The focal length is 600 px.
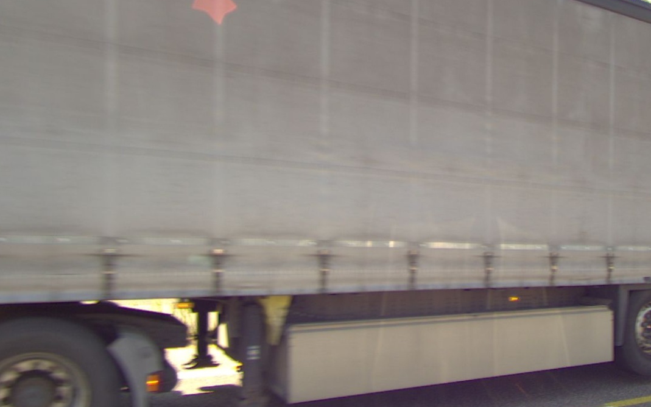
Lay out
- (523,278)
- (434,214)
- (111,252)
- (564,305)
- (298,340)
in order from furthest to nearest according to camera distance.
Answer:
1. (564,305)
2. (523,278)
3. (434,214)
4. (298,340)
5. (111,252)

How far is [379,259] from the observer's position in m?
4.76

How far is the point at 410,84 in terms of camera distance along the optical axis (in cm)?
490

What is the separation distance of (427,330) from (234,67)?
251 centimetres

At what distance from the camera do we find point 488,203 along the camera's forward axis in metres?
5.19

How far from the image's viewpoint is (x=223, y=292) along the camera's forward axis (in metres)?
4.27

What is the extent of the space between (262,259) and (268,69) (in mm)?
1313

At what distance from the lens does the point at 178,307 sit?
14.4 ft

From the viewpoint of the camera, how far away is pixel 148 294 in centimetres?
407

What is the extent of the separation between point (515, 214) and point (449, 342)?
1306mm

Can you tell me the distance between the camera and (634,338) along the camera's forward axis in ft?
19.6

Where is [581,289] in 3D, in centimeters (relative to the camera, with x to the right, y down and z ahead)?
(291, 93, 644)

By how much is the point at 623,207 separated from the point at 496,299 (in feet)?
5.40

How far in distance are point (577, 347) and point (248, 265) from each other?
347 centimetres

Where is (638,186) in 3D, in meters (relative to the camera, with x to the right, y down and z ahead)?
(3.31, -0.19, 5.99)

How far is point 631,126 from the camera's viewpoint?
595 cm

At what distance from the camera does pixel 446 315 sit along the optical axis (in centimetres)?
510

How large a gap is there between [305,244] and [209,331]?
89 cm

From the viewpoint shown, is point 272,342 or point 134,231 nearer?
point 134,231

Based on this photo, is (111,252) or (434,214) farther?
(434,214)

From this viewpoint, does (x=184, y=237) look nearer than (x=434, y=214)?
Yes

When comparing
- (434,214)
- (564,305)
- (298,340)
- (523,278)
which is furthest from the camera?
(564,305)

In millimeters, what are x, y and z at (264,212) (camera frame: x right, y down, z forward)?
(-422, 65, 4409)
